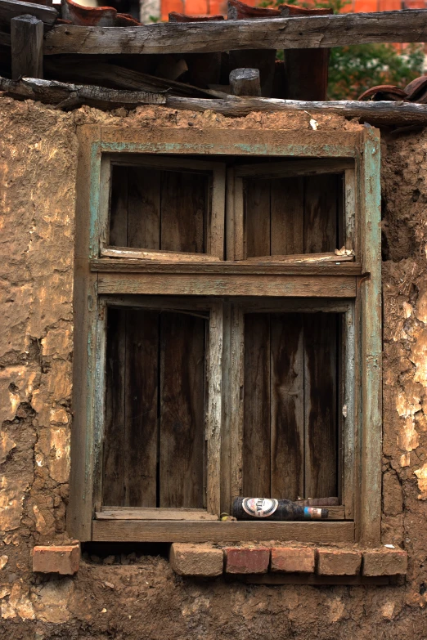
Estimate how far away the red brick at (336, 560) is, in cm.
357.4
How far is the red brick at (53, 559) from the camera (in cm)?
348.0
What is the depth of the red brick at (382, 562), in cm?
360.7
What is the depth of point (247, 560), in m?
3.566
